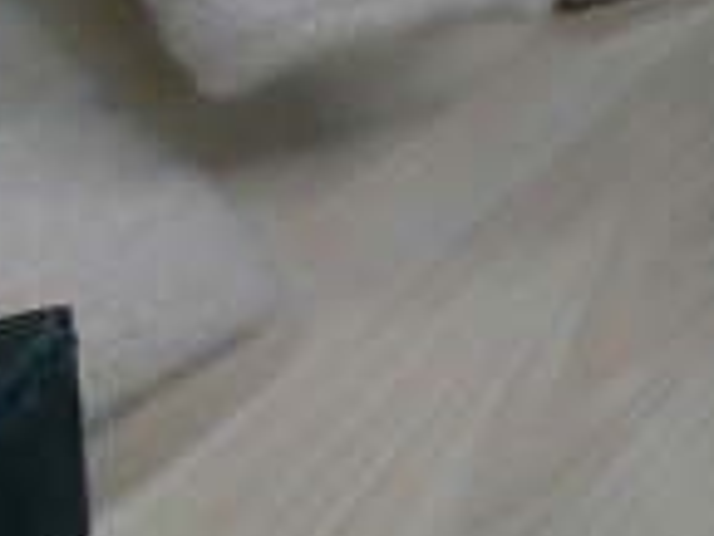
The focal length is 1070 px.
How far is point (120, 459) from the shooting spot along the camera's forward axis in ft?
0.532

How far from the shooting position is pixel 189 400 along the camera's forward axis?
0.566 feet

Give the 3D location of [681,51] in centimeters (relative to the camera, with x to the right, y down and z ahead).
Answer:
(8.9, -5.9, 29.0)

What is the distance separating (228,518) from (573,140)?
0.430ft

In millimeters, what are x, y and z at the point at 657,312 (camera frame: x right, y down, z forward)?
(62, 9, 216)

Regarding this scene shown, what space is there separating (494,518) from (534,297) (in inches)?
2.07

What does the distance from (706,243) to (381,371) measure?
9.1 centimetres

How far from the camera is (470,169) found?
23.1 centimetres

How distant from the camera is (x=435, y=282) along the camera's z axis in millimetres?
205

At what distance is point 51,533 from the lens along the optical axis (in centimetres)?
8.7

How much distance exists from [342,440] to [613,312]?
0.224ft

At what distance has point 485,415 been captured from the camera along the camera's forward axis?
0.609ft

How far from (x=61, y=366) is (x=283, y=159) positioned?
0.433 feet

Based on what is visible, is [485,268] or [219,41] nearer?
[219,41]

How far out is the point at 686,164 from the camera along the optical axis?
25.3 cm

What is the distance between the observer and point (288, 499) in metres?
0.165

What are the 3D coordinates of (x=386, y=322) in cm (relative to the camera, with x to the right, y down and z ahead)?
(0.6, 1.0, 19.5)

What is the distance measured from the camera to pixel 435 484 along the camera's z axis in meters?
0.173

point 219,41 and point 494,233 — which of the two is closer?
point 219,41

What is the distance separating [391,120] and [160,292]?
81 millimetres
